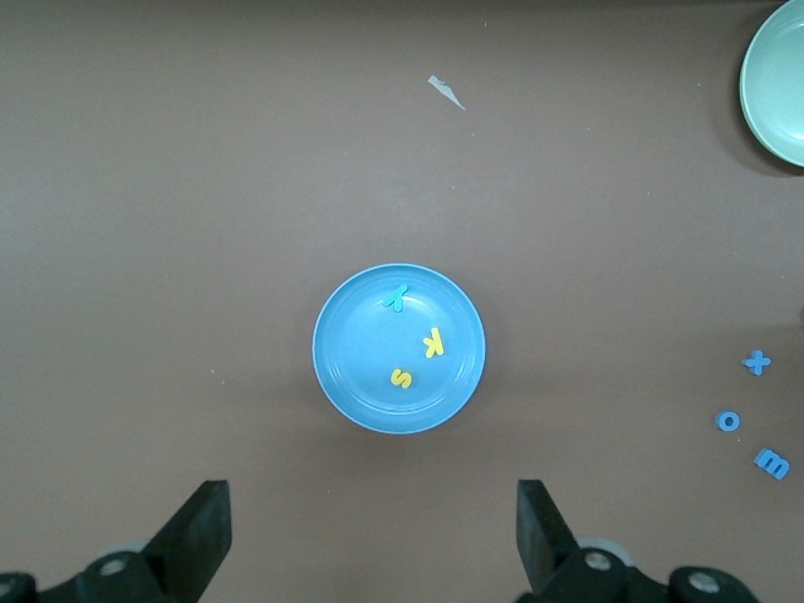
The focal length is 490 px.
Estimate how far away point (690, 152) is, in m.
0.570
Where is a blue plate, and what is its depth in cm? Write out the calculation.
Position in the image: (397, 336)
Endpoints: (313, 349), (484, 349)
Apparent size = 484 - 313 = 171 px
Physical size ≈ 19.5 cm
Depth = focal length * physical size / apparent size = 490 * 19.5 / 171 = 55.9 cm
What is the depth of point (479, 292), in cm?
57.9
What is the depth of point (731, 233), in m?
0.576
